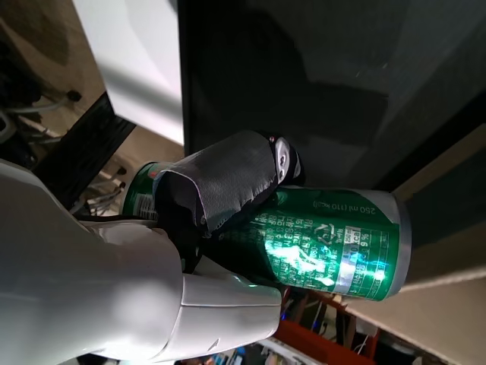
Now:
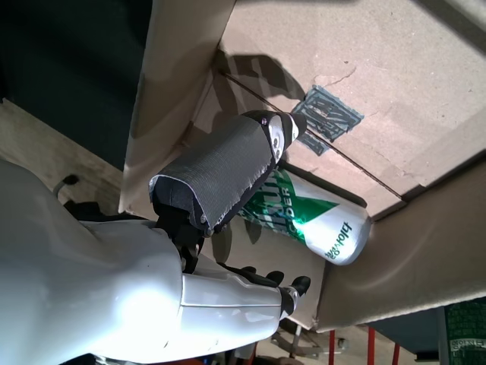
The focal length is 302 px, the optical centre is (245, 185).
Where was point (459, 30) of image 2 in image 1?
out of view
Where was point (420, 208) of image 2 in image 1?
out of view
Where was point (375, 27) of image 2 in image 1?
out of view
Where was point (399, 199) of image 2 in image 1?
out of view
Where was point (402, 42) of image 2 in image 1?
out of view
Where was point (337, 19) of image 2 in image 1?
out of view
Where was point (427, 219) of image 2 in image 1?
out of view
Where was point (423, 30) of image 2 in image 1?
out of view
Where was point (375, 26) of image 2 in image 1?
out of view
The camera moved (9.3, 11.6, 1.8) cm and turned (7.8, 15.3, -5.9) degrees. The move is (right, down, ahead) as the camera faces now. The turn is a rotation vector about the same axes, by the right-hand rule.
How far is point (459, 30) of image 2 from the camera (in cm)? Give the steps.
Match in image 1: out of view, so can't triangulate
Estimated depth ≈ 14.9 cm
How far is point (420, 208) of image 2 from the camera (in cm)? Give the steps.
Match in image 1: out of view, so can't triangulate
Estimated depth ≈ 21.8 cm
